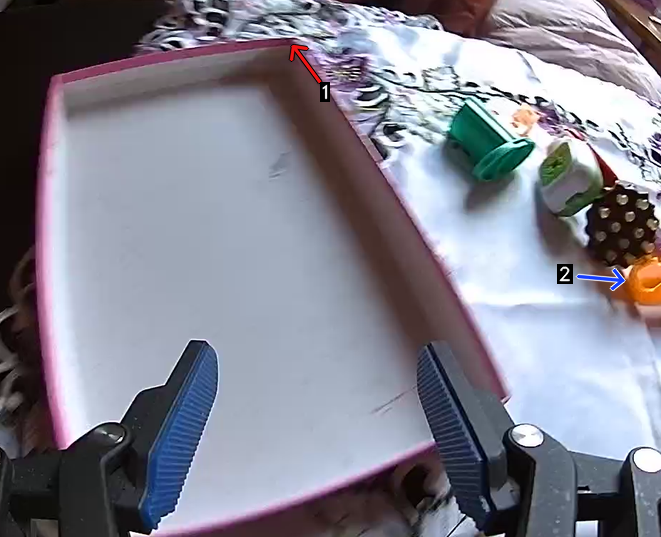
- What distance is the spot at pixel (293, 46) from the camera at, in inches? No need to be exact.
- Approximately 12 in
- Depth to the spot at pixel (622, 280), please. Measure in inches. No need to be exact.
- Approximately 11 in
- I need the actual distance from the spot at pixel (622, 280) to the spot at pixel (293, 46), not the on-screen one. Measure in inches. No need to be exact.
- Approximately 12 in
